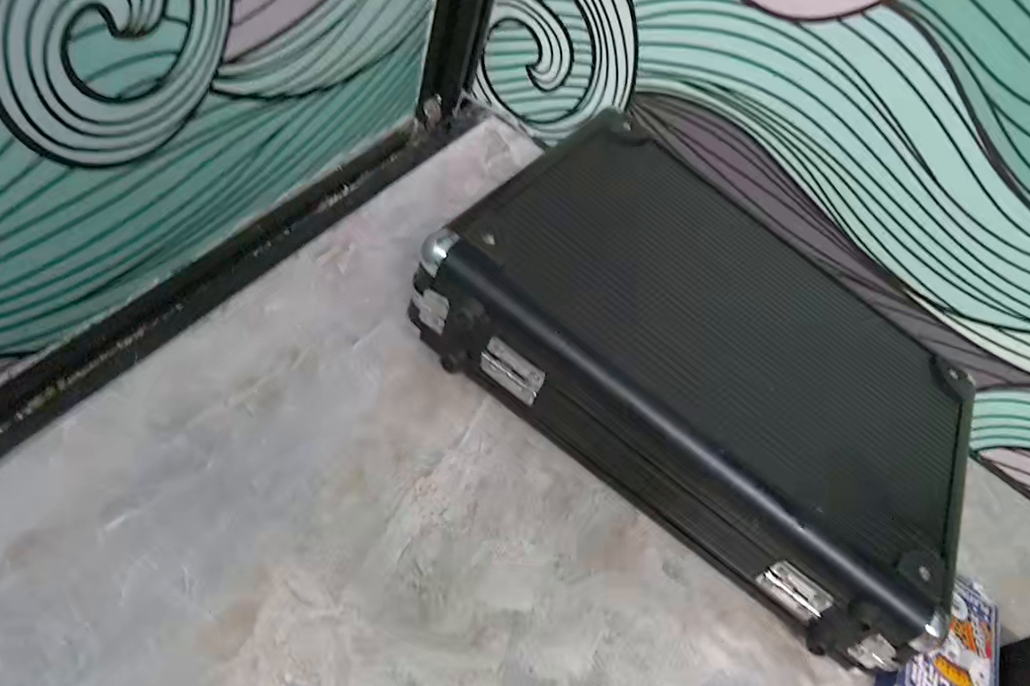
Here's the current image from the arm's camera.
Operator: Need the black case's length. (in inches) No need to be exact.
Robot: ~11 in.
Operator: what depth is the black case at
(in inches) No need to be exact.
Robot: ~13 in.
